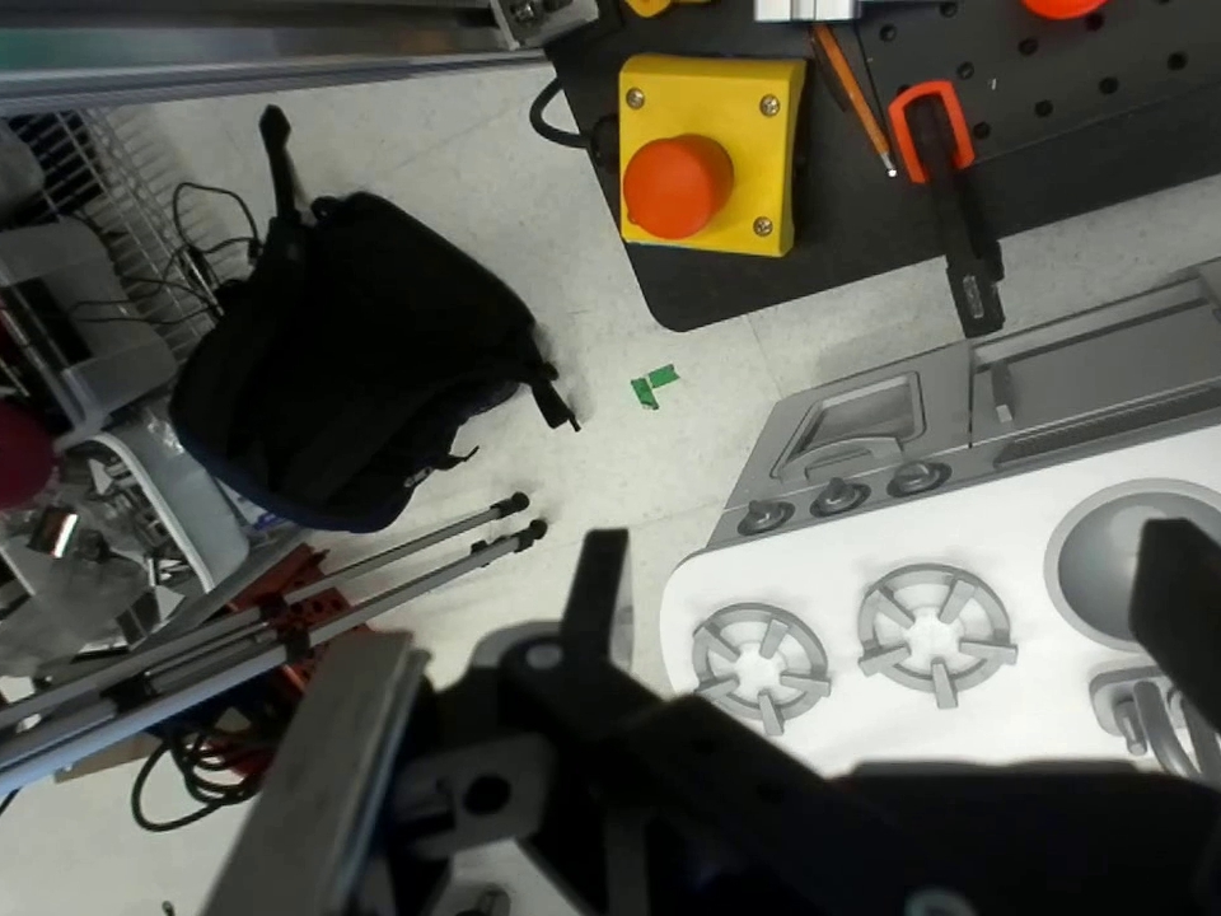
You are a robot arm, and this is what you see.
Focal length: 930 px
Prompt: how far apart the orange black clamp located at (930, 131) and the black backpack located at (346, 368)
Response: 962 mm

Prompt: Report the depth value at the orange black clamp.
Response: 393 mm

